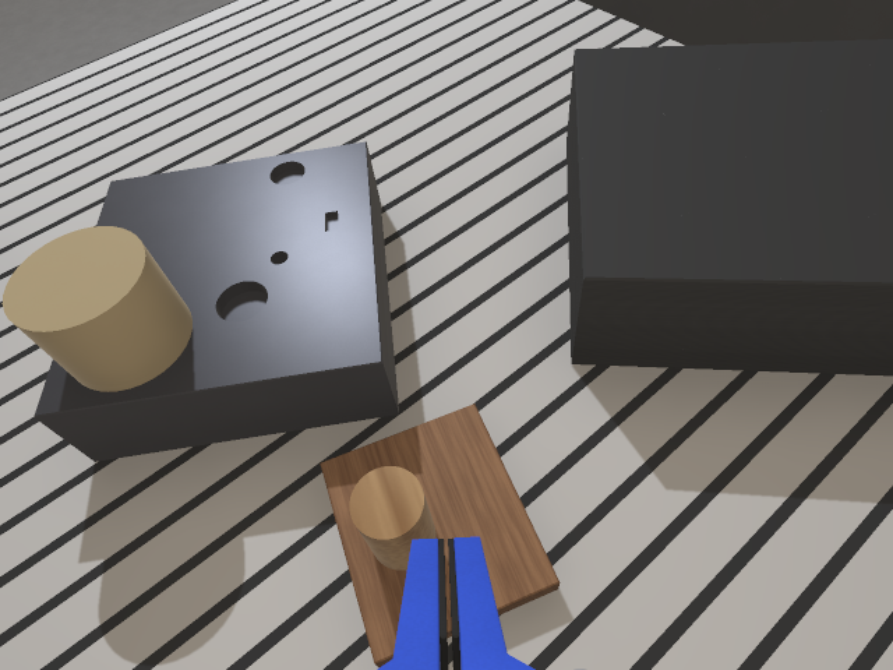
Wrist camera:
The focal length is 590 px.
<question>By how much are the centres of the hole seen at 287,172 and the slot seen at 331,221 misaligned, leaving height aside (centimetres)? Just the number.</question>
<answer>5</answer>
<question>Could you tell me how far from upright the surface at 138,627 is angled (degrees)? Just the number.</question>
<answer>90</answer>
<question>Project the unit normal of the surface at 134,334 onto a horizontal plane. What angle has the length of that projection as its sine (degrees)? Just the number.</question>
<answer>90</answer>
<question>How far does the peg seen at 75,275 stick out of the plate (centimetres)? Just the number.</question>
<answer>4</answer>
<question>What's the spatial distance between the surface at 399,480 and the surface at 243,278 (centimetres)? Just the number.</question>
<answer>12</answer>
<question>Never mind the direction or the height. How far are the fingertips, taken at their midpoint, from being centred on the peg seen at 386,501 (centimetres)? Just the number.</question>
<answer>3</answer>
